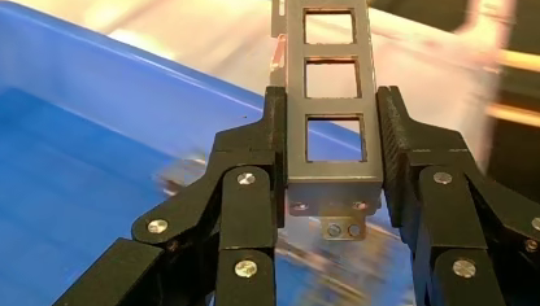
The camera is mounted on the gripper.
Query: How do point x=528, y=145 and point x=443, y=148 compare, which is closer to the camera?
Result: In the comparison between point x=528, y=145 and point x=443, y=148, the closer to the camera is point x=443, y=148.
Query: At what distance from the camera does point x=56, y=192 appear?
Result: The camera depth at point x=56, y=192 is 15.4 inches.
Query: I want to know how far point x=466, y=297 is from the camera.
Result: Along the camera's viewing axis, point x=466, y=297 is 3.5 inches out.
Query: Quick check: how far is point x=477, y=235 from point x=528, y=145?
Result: distance from point x=477, y=235 to point x=528, y=145 is roughly 53.9 inches
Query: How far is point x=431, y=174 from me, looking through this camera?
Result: Measured from the camera, point x=431, y=174 is 4.7 inches away.
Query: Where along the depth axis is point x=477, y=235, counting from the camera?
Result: Point x=477, y=235 is at a depth of 4.0 inches.
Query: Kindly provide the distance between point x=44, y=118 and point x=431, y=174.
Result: Straight-line distance, point x=44, y=118 to point x=431, y=174: 15.4 inches.
